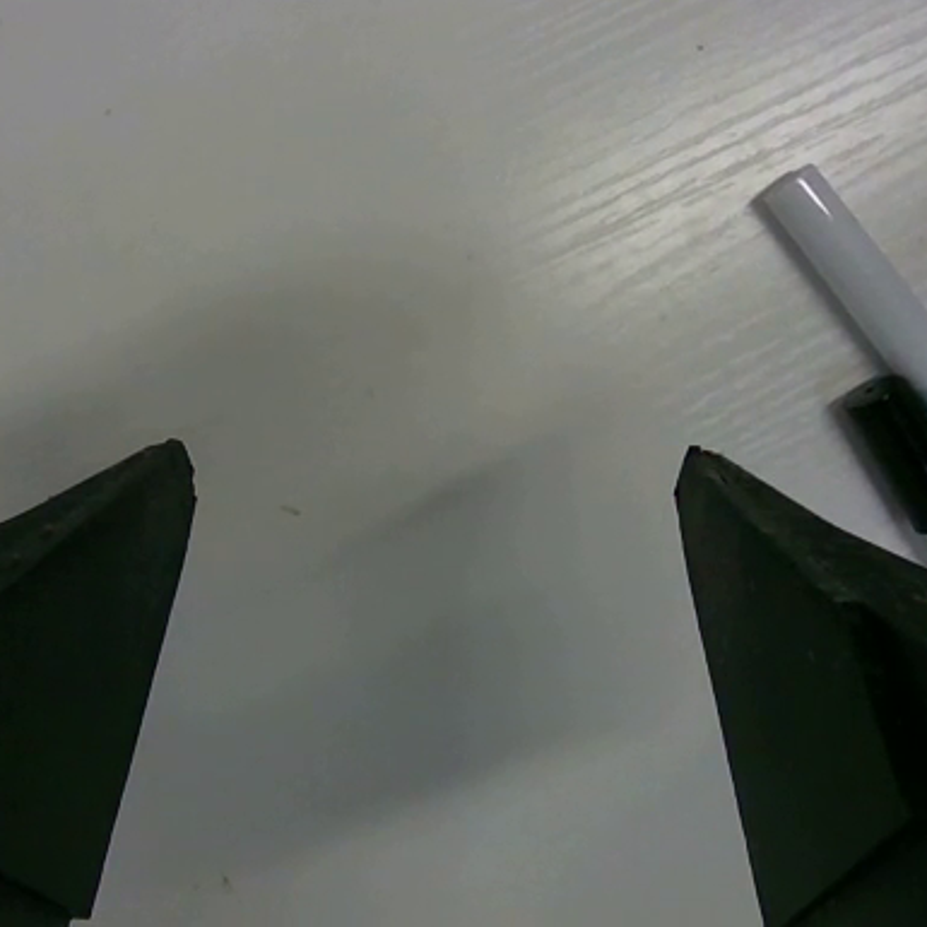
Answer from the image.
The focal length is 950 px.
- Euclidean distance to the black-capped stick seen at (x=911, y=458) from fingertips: 11.9 centimetres
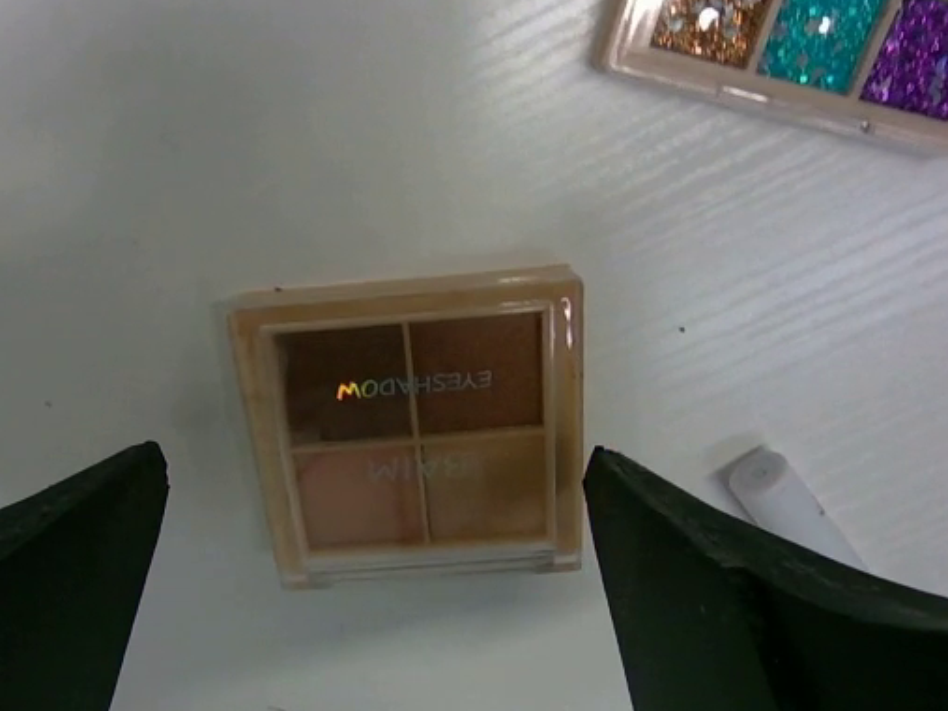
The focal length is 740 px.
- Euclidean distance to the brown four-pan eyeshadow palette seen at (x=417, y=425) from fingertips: 1.2 centimetres
